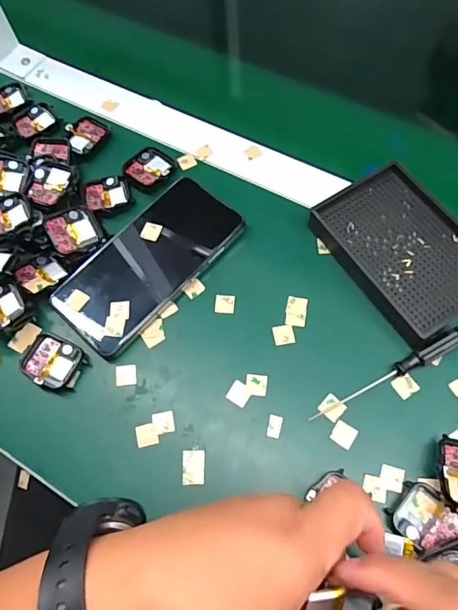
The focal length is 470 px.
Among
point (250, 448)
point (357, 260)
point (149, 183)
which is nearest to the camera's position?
point (250, 448)

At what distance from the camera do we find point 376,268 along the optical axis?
36.9cm

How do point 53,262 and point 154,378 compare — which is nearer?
point 154,378

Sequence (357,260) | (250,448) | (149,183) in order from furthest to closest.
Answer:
(149,183) → (357,260) → (250,448)

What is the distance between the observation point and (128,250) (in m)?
0.393

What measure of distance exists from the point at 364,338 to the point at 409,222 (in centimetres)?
10.5

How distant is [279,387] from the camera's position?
0.351 metres

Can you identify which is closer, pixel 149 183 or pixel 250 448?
pixel 250 448

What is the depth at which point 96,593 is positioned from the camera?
0.193 m

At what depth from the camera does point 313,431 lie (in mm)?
336

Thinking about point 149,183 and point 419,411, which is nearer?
point 419,411

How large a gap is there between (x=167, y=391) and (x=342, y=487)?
158 millimetres

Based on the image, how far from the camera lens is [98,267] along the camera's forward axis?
0.391m

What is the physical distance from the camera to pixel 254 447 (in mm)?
336

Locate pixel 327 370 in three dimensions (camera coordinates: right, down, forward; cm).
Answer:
(7.5, 5.0, 35.4)

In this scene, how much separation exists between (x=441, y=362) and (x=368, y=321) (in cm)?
6.0

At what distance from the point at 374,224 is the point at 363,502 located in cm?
22.8

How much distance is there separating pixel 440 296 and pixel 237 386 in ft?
0.554

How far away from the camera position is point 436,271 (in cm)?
36.5

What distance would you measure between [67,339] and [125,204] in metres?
0.132

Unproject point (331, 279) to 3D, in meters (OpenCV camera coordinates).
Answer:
(0.084, -0.021, 0.384)

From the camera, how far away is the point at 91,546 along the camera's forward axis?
21.1cm

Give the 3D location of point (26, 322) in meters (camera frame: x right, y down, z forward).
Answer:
(-0.164, 0.014, 0.381)
